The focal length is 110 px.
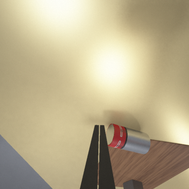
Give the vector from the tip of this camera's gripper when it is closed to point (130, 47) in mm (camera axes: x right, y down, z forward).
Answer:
(30, -89, -29)

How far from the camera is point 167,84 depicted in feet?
0.447

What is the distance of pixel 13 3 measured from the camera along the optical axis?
0.323 ft

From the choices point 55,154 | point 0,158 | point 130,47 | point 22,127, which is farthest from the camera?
point 0,158

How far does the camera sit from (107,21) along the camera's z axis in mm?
101

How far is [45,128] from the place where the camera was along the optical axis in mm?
200

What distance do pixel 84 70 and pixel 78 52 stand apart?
0.066ft

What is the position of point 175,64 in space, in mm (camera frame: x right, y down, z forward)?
(89, -33, 120)

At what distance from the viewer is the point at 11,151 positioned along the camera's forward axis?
1.536 meters

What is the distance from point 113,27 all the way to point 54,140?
0.689 feet

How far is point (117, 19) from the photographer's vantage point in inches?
3.93

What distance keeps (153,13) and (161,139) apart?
0.203m

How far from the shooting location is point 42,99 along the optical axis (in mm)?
160

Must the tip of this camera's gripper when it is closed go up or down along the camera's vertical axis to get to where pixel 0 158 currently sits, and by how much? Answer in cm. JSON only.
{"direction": "down", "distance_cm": 85.8}

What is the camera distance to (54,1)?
0.096 meters

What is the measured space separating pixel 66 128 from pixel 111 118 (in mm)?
79

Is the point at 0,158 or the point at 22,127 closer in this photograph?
the point at 22,127

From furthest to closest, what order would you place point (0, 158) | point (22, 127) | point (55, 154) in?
point (0, 158)
point (55, 154)
point (22, 127)

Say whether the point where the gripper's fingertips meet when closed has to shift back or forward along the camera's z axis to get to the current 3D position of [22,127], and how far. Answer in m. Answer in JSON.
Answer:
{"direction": "forward", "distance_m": 0.058}

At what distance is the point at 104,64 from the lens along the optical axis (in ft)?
0.410

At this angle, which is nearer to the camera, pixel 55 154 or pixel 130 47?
pixel 130 47

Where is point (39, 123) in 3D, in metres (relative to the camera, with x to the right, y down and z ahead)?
(-0.089, 0.047, 0.191)

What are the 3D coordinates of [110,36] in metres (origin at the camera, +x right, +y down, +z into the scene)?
(0.016, -0.055, 0.109)

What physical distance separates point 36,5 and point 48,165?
0.322 meters

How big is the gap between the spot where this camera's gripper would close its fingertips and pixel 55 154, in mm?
168

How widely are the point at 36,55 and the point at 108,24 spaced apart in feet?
0.266

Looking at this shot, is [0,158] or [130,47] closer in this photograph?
[130,47]
